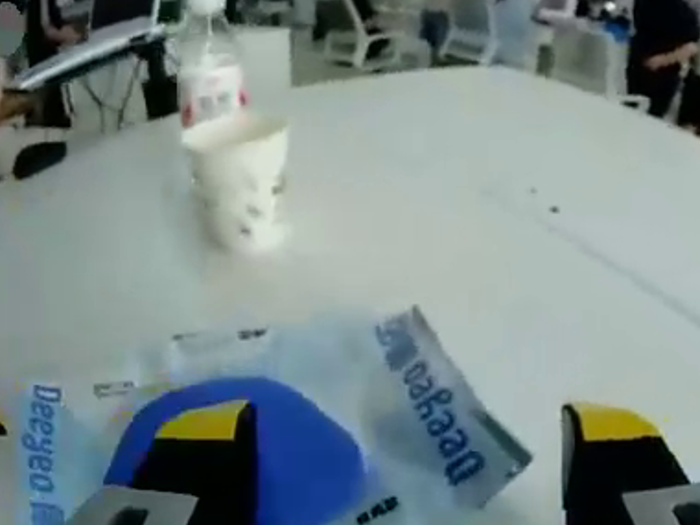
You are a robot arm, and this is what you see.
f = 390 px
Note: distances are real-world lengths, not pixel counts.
- Tell me how far it is between the point at (671, 107) and the point at (115, 315).
- 2.616m or so.
- Depth of the point at (209, 420) from the viewer?
- The depth is 0.096m.
- Any idea how far the point at (454, 144) is from the point at (494, 299)?
- About 0.246m apart.
